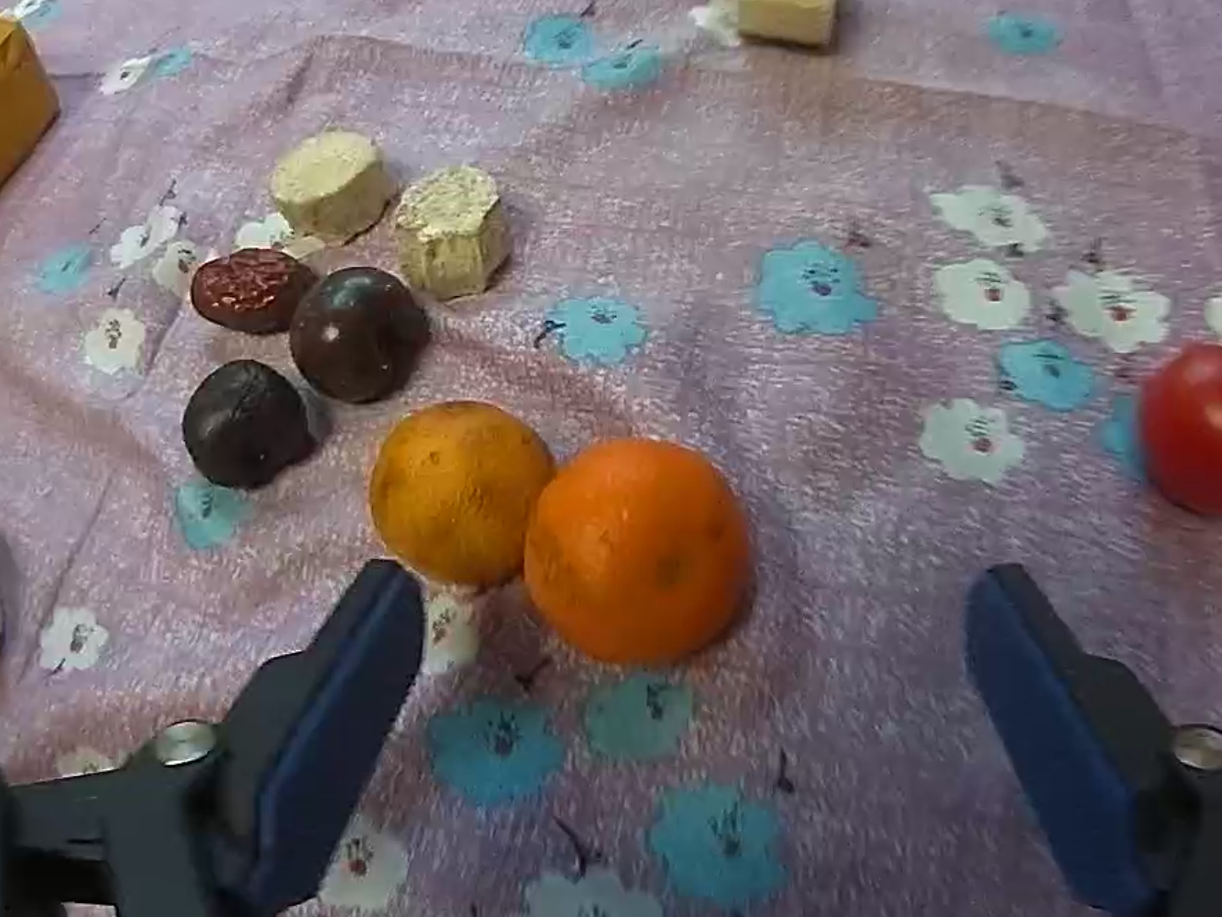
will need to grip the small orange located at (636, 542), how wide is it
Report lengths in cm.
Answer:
About 3.4 centimetres
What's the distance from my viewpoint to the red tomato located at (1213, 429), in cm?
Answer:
About 12.9 centimetres
